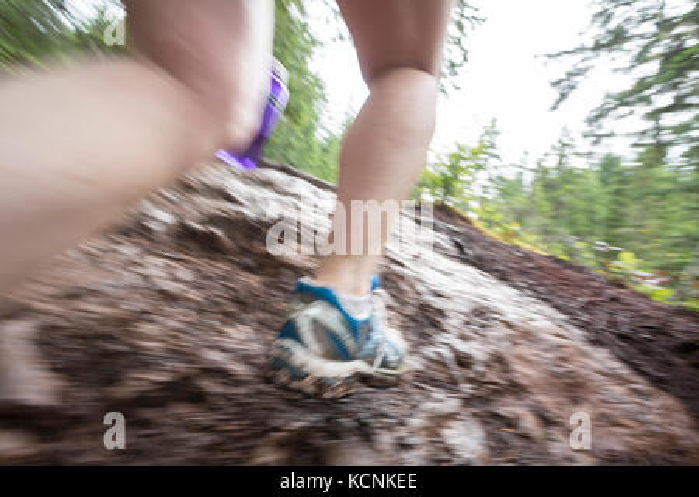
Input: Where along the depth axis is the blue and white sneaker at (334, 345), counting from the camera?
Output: 69.5cm, roughly.
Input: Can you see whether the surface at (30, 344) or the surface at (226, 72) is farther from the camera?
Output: Looks like the surface at (30, 344).
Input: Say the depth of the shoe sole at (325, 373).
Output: 69.5cm from the camera.
